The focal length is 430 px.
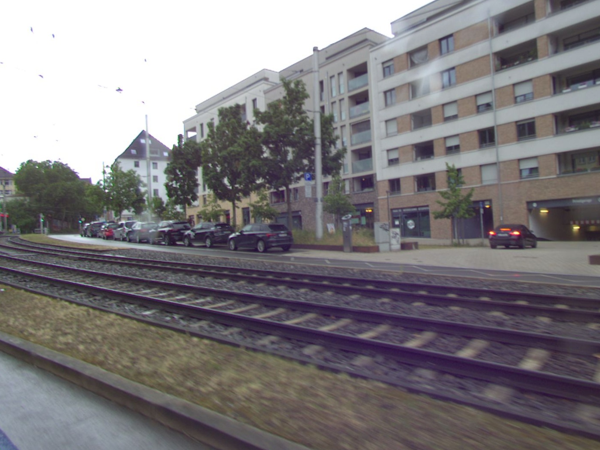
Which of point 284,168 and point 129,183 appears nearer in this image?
point 284,168

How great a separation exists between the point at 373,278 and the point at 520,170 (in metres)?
26.8

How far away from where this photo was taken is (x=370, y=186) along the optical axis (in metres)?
46.5

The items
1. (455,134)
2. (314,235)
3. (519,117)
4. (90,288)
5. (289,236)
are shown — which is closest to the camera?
(90,288)

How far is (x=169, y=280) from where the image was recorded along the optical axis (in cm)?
1101

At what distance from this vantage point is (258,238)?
21660 millimetres

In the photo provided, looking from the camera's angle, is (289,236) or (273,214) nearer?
(289,236)

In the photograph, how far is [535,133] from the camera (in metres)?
35.0

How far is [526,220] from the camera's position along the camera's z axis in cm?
3181

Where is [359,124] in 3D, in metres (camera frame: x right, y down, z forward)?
(6.56, -10.66, 46.59)

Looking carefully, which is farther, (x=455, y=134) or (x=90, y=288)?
(x=455, y=134)

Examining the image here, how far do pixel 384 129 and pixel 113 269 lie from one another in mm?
33595

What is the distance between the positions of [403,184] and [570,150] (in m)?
14.1

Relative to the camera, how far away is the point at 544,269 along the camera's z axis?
41.1 feet

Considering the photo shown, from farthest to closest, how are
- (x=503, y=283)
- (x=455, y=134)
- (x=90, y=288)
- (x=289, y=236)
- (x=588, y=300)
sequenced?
(x=455, y=134)
(x=289, y=236)
(x=90, y=288)
(x=503, y=283)
(x=588, y=300)

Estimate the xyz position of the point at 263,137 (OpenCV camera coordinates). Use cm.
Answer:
(-197, -454, 2302)

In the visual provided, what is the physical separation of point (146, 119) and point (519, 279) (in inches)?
1614

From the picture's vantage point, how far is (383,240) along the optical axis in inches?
818

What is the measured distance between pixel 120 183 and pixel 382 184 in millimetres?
32603

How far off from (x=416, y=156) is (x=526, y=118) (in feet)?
34.4

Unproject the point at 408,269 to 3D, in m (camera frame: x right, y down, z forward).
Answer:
(3.49, 1.37, 13.60)

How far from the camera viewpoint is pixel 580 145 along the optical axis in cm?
2878

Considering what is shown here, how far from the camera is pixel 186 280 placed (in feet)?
35.3
